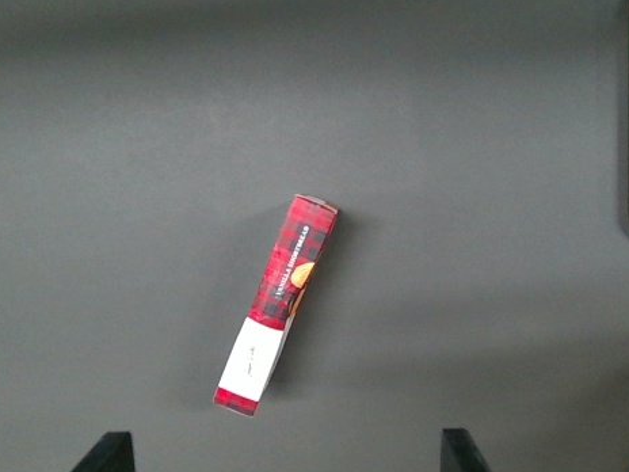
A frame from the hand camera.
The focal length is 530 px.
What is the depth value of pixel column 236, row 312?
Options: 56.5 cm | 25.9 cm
56.5 cm
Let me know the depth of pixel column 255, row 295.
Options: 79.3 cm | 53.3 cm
53.3 cm
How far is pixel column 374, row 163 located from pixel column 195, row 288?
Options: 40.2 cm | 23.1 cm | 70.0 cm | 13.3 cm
23.1 cm
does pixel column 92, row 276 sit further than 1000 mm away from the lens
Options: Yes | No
No
